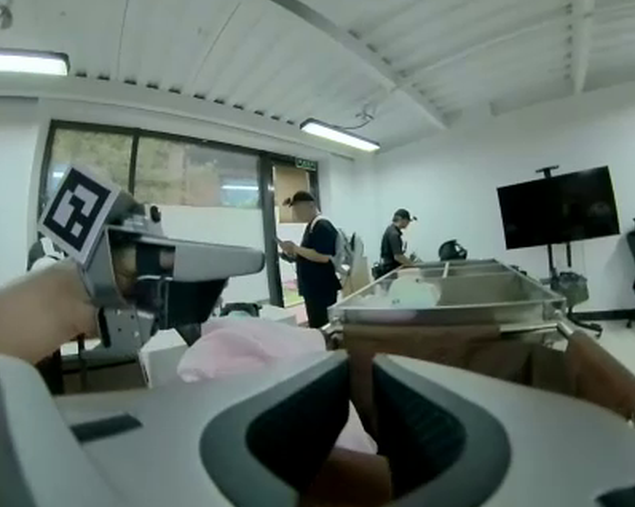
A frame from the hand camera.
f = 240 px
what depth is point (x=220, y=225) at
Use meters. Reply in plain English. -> Roughly 2.90 meters from the viewpoint.
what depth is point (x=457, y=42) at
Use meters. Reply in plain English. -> Roughly 1.43 meters from the viewpoint.
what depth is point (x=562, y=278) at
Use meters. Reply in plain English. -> Roughly 1.67 meters from the viewpoint.
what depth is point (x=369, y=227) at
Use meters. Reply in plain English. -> Roughly 3.84 meters from the viewpoint.
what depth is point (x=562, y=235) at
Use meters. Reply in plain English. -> Roughly 1.66 meters from the viewpoint.
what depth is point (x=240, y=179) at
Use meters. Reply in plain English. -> Roughly 3.04 meters from the viewpoint.
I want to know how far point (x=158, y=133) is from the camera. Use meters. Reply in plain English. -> About 2.39 meters from the camera.
